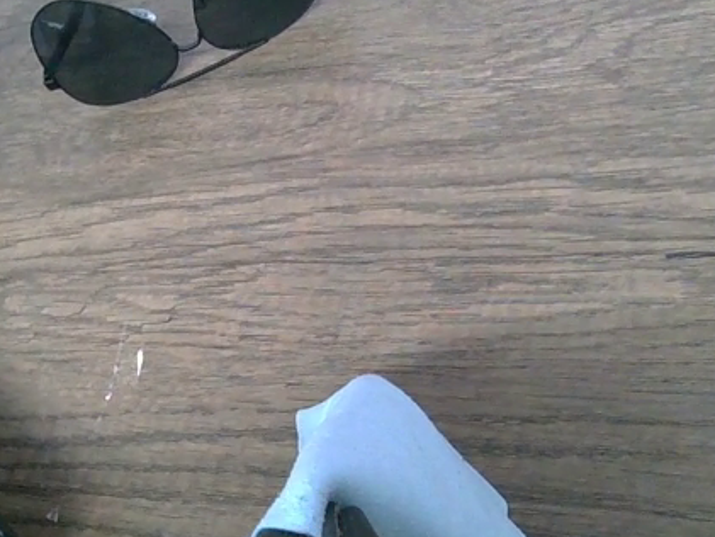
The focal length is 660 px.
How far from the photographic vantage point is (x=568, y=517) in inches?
7.32

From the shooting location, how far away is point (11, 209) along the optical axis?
316mm

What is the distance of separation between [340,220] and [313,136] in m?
0.045

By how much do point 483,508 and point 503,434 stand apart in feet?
0.224

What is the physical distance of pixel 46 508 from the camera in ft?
0.765

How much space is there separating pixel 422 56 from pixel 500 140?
0.057 meters

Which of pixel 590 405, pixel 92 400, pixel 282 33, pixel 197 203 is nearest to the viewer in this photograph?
pixel 590 405

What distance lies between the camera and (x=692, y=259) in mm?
211

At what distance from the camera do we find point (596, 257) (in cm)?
22.0

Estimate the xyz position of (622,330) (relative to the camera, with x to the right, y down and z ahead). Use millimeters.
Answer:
(80, 19, 207)

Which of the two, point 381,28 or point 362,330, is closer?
point 362,330

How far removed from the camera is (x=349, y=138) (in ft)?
0.897

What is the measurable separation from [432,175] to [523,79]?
0.052 metres

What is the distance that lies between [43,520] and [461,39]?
0.818 ft

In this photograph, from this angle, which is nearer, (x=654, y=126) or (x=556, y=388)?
(x=556, y=388)

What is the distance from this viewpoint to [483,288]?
0.226 meters

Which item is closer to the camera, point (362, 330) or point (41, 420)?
point (362, 330)

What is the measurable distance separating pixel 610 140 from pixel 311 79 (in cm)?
12.8

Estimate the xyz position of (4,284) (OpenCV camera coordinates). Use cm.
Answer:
(-16.3, 0.7, 29.3)

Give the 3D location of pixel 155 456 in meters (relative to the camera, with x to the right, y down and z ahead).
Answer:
(-0.073, 0.068, 0.231)

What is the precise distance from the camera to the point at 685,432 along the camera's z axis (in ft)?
0.618

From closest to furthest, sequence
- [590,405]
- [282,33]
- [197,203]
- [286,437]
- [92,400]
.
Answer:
[590,405] < [286,437] < [92,400] < [197,203] < [282,33]

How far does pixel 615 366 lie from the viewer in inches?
7.97
